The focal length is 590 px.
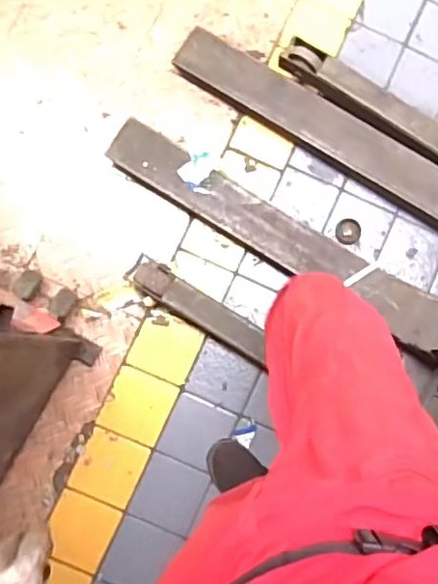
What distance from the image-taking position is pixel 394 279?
1.400 meters

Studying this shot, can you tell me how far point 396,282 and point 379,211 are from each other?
0.201 m

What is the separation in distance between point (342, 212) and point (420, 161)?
0.235 m

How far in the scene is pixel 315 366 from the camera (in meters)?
0.717

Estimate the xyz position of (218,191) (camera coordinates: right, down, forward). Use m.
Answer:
(0.007, -0.245, 1.456)

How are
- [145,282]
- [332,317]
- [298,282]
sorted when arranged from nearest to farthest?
[332,317] → [298,282] → [145,282]

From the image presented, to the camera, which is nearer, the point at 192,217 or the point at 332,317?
the point at 332,317

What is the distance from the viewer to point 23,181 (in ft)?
5.131

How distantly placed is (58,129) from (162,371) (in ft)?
2.169

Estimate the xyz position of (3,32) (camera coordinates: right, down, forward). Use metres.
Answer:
(-0.528, -0.656, 1.599)

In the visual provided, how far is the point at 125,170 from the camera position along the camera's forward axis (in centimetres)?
150.9

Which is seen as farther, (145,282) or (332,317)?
(145,282)

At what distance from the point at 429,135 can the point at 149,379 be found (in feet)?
3.015

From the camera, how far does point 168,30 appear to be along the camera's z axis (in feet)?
5.122

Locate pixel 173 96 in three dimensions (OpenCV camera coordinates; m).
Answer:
(-0.106, -0.495, 1.525)

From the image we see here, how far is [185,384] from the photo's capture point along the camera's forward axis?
147.0 cm

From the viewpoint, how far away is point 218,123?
4.974 feet

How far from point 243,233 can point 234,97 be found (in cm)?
35.5

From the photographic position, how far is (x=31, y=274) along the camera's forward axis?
1.518 meters

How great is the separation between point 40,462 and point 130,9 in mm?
1158

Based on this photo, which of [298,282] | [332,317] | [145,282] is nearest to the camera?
[332,317]

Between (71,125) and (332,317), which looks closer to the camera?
(332,317)

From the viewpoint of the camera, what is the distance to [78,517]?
1.457 meters
